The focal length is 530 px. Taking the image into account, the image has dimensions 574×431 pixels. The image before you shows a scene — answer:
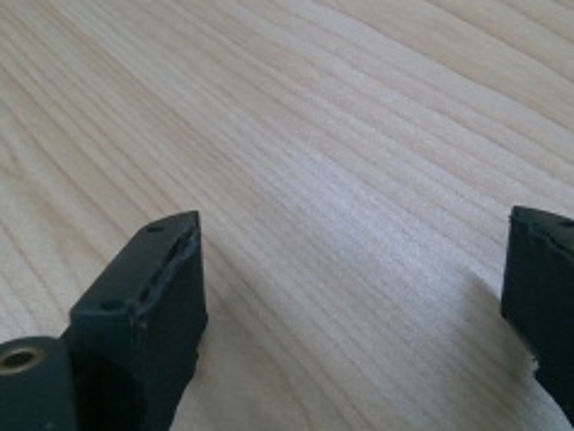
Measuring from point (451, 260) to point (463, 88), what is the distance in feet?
0.163

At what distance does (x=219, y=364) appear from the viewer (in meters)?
0.104

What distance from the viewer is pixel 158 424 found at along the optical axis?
0.069 metres

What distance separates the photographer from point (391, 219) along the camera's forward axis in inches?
4.64

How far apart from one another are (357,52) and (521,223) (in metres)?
0.078

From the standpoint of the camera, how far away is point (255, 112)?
0.134m

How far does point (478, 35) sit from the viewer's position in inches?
5.68

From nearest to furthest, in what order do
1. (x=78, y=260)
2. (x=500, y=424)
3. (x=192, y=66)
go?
(x=500, y=424) → (x=78, y=260) → (x=192, y=66)

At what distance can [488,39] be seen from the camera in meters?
0.143

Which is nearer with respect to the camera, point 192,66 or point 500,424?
point 500,424

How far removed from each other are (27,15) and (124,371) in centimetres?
13.2

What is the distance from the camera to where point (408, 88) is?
136 millimetres

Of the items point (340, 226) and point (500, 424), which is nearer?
point (500, 424)

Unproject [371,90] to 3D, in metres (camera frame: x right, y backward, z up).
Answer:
(0.022, -0.136, 0.033)

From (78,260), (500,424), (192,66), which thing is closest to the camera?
(500,424)

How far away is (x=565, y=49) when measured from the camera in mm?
141

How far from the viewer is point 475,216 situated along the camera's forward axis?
0.385ft

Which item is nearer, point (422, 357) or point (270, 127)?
point (422, 357)

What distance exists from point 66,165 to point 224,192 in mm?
39

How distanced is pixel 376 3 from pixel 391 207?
2.70 inches

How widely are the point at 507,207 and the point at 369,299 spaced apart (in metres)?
0.040

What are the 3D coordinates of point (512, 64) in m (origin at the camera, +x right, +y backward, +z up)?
(0.061, -0.139, 0.041)

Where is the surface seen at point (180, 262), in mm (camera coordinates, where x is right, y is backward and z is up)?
(-15, -78, -7)
